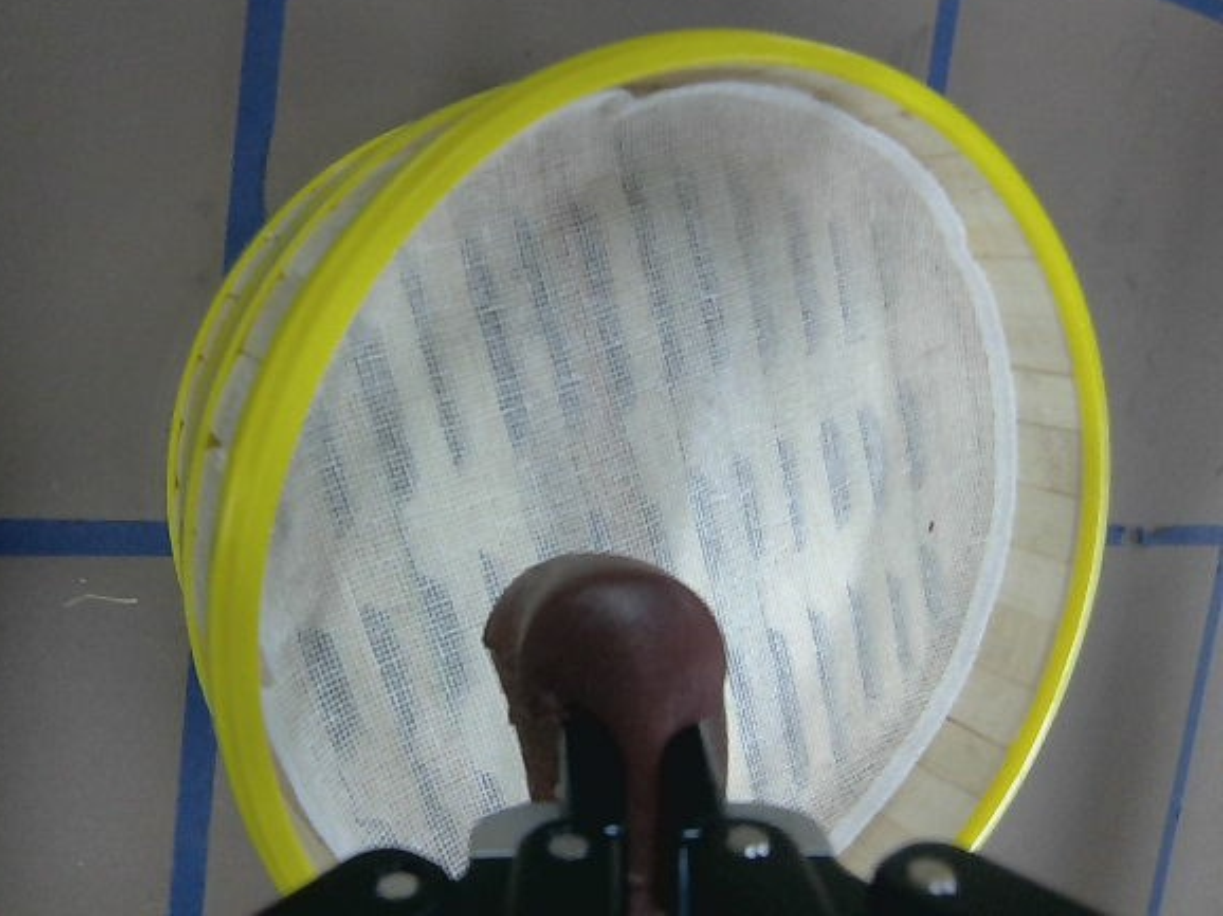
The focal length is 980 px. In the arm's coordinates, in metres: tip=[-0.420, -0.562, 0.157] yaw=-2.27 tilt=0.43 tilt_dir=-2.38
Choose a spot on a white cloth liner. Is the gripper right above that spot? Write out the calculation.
White cloth liner: pixel (716, 367)
Going straight down, the gripper lands at: (467, 612)
Offset right in the image: about 0.069 m
Offset up in the image: about 0.055 m
Image right, in the arm's axes = (cos(yaw), sin(yaw)) = (cos(-2.27), sin(-2.27)) = (-0.644, -0.765)
Image up, in the arm's axes = (-sin(yaw), cos(yaw)) = (0.765, -0.644)
Move = offset right * image right + offset up * image up = 0.069 * (-0.644, -0.765) + 0.055 * (0.765, -0.644) = (-0.002, -0.088) m
Goal = tip + move = (-0.420, -0.562) + (-0.002, -0.088) = (-0.422, -0.650) m
Length of the move = sqrt((-0.002)^2 + (-0.088)^2) = 0.088 m
Lined up (within 0.02 m)? 0.088 >= 0.02, so no
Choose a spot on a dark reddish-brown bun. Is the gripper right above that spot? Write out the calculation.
Dark reddish-brown bun: pixel (601, 665)
Going straight down, the gripper lands at: (467, 612)
Offset right in the image: about -0.012 m, ignoring height (the point only appears right of the landing spot because of the viewpoint)
Offset up in the image: about 0.025 m, ignoring height (the point only appears below the landing spot because of the viewpoint)
Image right, in the arm's axes = (cos(yaw), sin(yaw)) = (cos(-2.27), sin(-2.27)) = (-0.644, -0.765)
Image up, in the arm's axes = (-sin(yaw), cos(yaw)) = (0.765, -0.644)
Move = offset right * image right + offset up * image up = -0.012 * (-0.644, -0.765) + 0.025 * (0.765, -0.644) = (0.027, -0.007) m
Goal = tip + move = (-0.420, -0.562) + (0.027, -0.007) = (-0.393, -0.569) m
Length of the move = sqrt(0.027^2 + (-0.007)^2) = 0.028 m
Lined up (within 0.02 m)? 0.028 >= 0.02, so no
